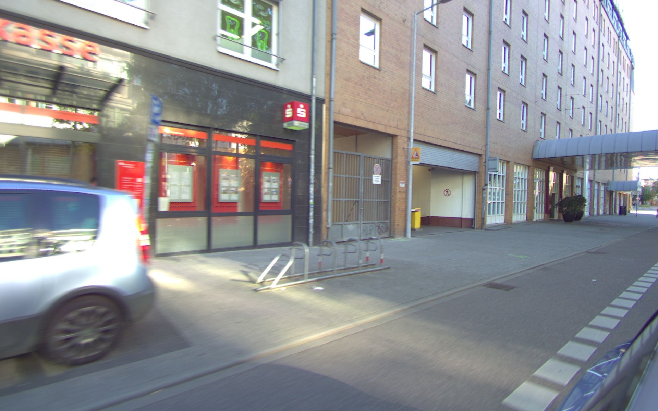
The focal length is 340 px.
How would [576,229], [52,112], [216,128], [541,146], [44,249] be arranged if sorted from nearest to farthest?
[44,249] → [52,112] → [216,128] → [576,229] → [541,146]

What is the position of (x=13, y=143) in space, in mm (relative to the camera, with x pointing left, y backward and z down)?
(9725, -10644, -1750)

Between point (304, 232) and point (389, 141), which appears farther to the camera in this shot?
point (389, 141)

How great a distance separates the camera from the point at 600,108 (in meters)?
36.3

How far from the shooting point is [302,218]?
33.1ft

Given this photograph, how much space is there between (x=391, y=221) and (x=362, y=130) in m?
3.92

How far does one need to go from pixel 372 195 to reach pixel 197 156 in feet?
24.0

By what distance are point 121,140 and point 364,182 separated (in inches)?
310

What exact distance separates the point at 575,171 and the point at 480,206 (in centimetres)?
1871

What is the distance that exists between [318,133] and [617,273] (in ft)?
26.6

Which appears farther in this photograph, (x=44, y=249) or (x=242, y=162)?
(x=242, y=162)

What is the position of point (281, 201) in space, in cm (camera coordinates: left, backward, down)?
(141, -1113, 0)

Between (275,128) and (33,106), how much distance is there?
519 cm

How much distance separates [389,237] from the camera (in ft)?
43.4

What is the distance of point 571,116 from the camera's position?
2932 centimetres

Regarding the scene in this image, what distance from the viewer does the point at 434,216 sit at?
1930cm

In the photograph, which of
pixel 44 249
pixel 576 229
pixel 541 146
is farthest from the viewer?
pixel 541 146

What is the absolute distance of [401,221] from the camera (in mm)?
13405

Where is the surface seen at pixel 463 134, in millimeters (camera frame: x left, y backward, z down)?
(-6768, -16560, -3164)

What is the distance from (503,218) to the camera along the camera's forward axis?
20709 mm

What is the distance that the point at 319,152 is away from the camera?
10.5 metres

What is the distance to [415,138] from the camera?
14.1 m

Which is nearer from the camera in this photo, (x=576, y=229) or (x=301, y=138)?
(x=301, y=138)
